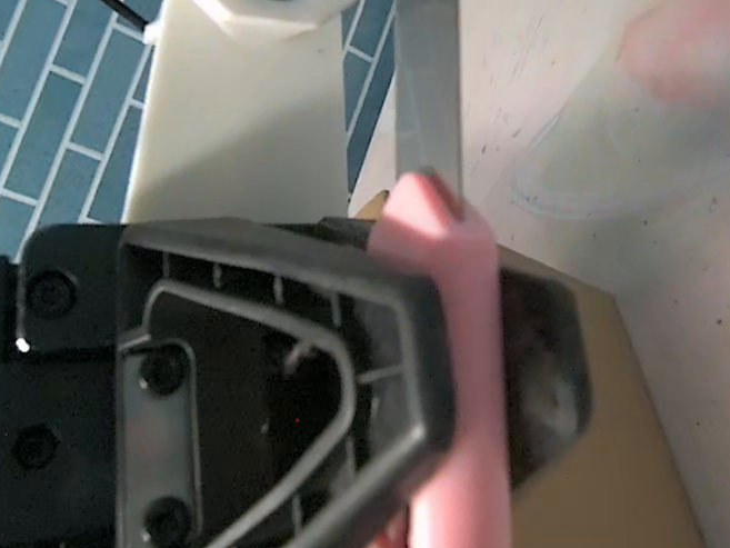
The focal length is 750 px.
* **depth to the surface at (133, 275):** 12.5 centimetres.
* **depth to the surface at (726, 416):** 36.4 centimetres.
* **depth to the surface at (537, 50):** 60.1 centimetres.
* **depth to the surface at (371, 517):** 8.9 centimetres.
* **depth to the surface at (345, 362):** 9.3 centimetres.
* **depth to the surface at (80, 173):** 80.1 centimetres.
